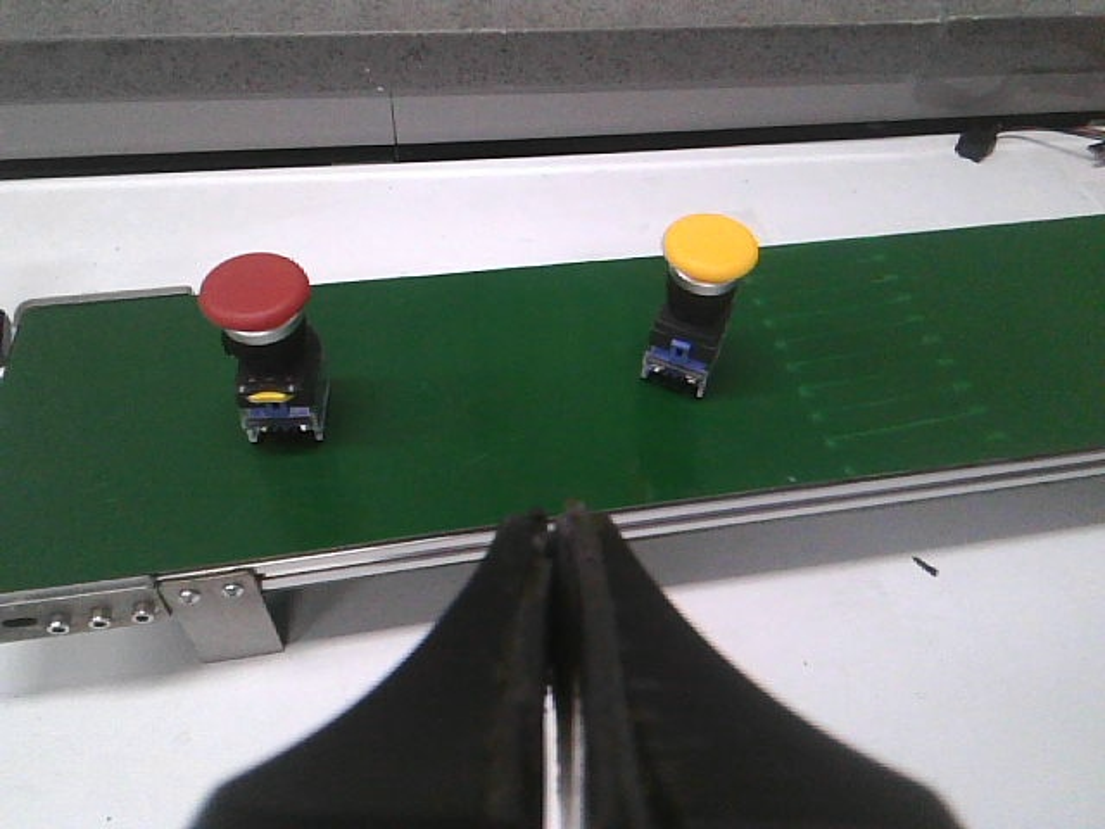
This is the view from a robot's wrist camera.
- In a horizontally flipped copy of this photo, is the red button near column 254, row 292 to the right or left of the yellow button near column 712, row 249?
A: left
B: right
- B
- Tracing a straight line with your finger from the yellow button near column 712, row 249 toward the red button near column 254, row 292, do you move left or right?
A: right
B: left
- B
